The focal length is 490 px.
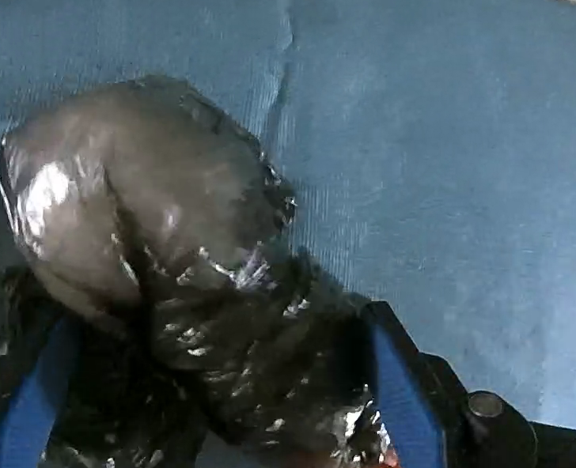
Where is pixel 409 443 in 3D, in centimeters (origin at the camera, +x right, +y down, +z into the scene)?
(2.4, 3.9, 8.3)

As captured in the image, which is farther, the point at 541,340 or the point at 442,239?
the point at 541,340

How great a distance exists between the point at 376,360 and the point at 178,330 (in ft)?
0.138

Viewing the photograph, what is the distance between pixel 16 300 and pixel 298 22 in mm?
128

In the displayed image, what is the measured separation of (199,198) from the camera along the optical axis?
0.280ft

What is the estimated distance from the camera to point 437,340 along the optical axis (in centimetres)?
16.4

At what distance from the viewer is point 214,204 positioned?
0.086 metres

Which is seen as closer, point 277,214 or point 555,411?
point 277,214

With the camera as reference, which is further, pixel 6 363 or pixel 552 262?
pixel 552 262

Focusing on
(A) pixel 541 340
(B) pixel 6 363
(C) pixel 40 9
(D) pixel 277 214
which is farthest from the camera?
(A) pixel 541 340

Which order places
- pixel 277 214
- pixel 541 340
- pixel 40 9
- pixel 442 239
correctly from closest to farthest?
pixel 277 214 < pixel 40 9 < pixel 442 239 < pixel 541 340

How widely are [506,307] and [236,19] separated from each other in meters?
0.150

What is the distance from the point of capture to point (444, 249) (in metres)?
0.170

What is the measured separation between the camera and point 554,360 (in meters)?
0.194

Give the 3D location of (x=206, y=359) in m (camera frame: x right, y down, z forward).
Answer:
(-0.015, 0.024, 0.091)

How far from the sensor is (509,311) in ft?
0.599

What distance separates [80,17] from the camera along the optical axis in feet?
0.411

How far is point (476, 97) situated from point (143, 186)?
16.1 cm

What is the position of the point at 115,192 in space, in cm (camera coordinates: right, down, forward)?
(-3.0, -0.7, 8.2)

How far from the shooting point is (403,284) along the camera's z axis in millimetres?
160

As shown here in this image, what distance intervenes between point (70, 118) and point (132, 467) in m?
0.073

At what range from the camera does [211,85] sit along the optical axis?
0.140 meters

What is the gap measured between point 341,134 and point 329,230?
3.3cm
